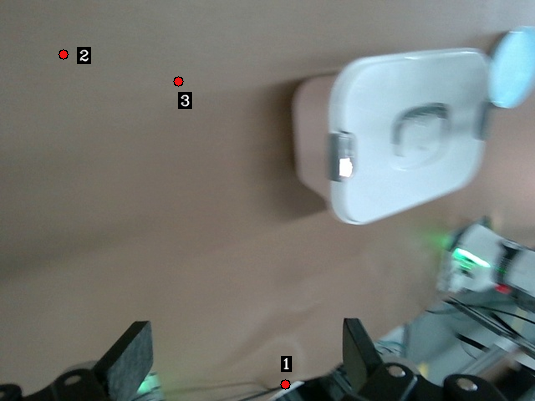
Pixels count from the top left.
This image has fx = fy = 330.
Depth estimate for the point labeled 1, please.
about 79.4 centimetres
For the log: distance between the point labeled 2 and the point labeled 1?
about 79.8 centimetres
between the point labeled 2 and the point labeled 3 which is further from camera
the point labeled 3
